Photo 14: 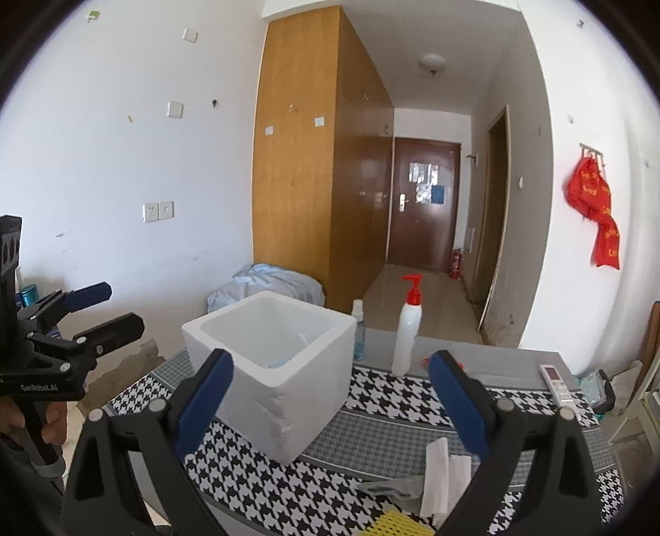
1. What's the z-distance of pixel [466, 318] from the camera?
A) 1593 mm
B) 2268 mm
B
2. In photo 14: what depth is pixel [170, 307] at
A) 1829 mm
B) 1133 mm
B
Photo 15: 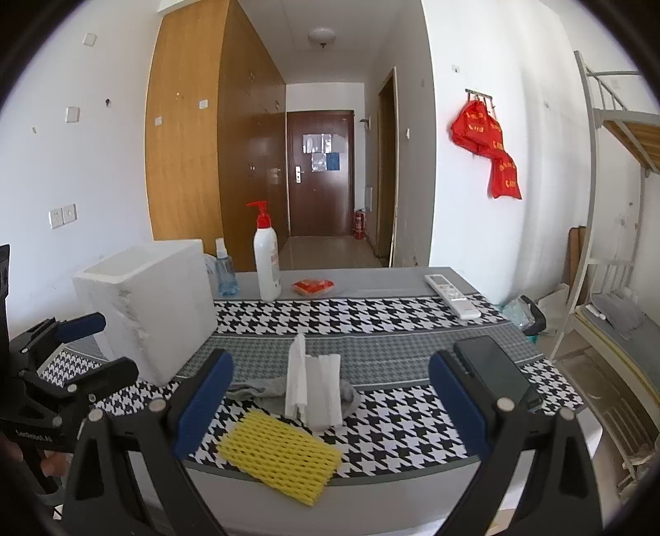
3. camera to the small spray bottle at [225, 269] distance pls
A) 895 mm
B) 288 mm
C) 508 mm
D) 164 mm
C
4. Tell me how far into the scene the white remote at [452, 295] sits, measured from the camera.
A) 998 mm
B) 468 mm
B
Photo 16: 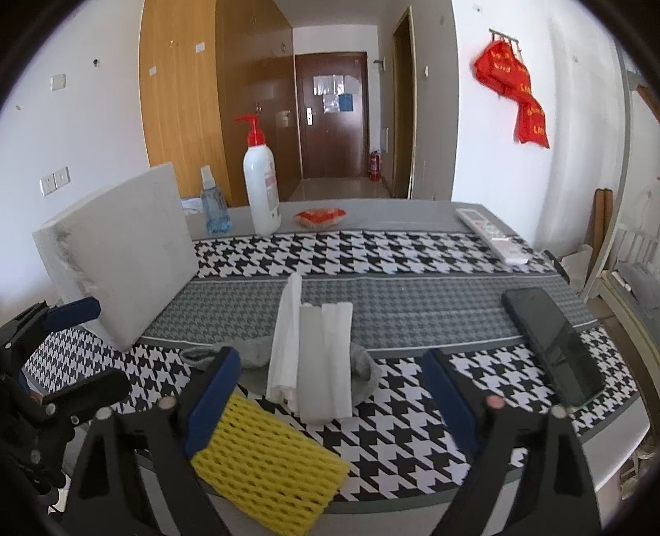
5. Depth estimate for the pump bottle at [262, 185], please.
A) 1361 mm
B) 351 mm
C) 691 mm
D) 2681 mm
B
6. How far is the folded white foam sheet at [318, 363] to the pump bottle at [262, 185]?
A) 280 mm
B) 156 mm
A
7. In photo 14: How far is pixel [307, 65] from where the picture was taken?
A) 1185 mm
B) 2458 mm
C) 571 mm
A
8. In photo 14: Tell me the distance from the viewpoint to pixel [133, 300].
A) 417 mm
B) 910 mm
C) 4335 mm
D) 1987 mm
B
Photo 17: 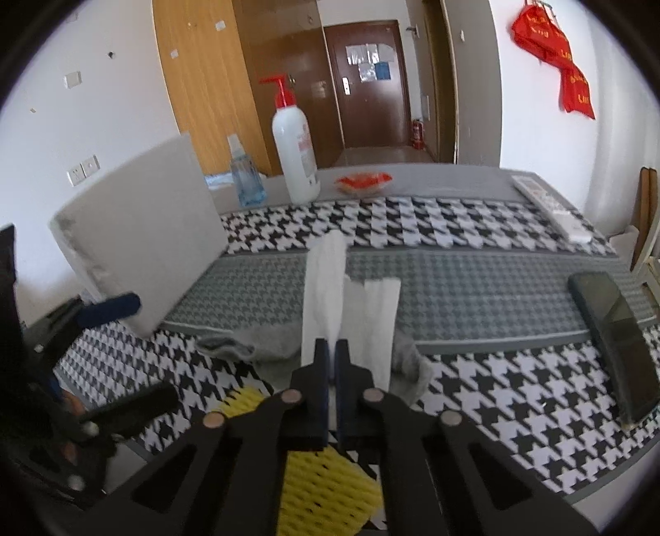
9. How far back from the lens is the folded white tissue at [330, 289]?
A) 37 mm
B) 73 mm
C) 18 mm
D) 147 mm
D
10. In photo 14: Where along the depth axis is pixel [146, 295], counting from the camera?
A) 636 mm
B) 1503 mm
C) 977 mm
C
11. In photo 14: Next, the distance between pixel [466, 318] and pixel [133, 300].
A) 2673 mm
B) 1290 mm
A
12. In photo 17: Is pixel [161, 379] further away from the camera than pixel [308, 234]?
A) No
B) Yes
A
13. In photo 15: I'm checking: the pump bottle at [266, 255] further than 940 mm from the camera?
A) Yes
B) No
B
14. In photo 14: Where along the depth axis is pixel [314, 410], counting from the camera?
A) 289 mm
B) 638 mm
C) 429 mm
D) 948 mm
A
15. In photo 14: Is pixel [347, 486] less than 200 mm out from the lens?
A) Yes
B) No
B
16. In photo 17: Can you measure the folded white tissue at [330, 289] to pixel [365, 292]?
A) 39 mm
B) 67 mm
A
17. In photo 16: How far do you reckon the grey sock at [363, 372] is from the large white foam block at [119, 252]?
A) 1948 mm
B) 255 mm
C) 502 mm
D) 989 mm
B
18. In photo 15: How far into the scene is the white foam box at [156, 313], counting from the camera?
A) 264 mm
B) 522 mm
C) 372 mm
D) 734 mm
A
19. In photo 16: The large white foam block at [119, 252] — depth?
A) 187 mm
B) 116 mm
A
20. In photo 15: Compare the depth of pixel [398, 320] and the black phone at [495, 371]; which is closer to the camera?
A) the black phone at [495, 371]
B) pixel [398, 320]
A
